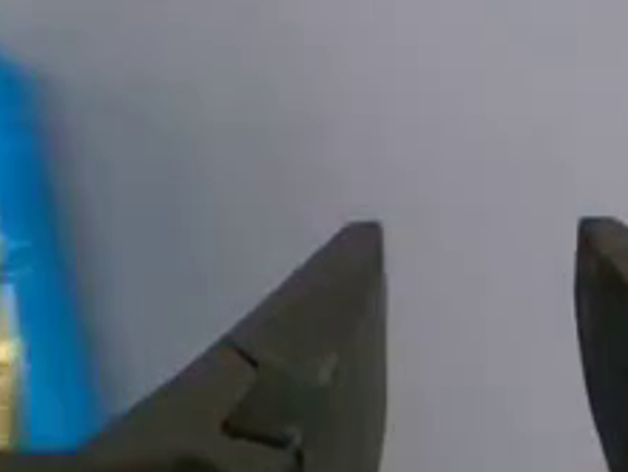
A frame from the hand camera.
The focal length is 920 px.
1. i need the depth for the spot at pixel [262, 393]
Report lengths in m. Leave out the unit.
0.068
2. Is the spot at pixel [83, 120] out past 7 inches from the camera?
yes
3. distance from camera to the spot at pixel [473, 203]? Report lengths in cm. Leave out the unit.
23.9
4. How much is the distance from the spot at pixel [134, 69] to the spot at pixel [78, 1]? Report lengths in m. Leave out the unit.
0.023
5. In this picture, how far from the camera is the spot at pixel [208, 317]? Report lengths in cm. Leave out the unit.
24.8
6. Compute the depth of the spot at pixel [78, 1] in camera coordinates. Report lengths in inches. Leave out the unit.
9.4
